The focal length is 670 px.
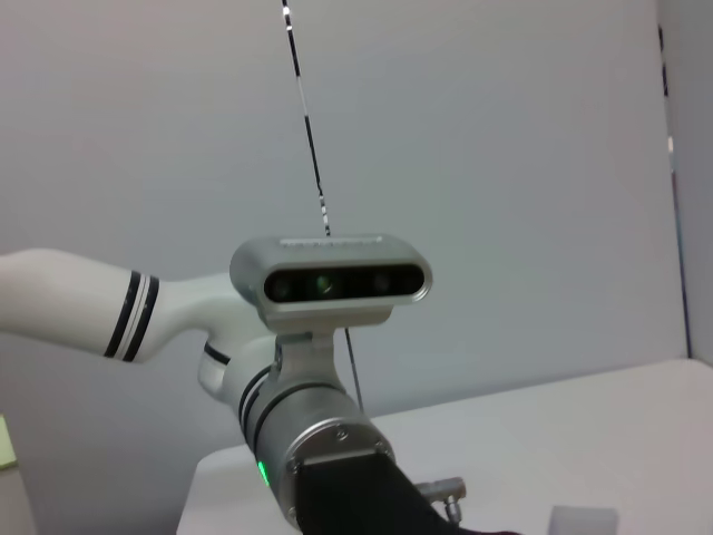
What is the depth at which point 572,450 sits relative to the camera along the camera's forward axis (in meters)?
0.651

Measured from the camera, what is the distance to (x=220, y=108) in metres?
0.741

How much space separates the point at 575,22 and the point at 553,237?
0.238 metres

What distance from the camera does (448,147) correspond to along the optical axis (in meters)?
0.766

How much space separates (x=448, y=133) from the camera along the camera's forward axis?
76.2 centimetres

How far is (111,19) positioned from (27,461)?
514 mm

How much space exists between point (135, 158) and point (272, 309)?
484mm

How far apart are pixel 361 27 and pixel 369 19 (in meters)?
0.012

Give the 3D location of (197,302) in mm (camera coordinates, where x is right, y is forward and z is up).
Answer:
(-116, 472, -23)

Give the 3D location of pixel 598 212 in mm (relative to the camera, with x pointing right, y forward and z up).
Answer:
(273, 789, 66)

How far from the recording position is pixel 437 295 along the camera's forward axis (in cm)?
80.1

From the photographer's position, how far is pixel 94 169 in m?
0.745

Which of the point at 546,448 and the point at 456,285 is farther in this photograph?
the point at 456,285

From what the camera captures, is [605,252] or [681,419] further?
[605,252]

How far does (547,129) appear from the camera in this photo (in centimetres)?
76.7

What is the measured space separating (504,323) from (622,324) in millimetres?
143

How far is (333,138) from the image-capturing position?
75.7 cm

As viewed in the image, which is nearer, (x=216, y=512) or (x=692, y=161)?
(x=216, y=512)

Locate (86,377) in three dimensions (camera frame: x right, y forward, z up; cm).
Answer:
(-32.2, 78.9, -12.5)

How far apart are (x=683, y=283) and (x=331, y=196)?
1.414 feet

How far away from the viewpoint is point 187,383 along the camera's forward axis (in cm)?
79.9
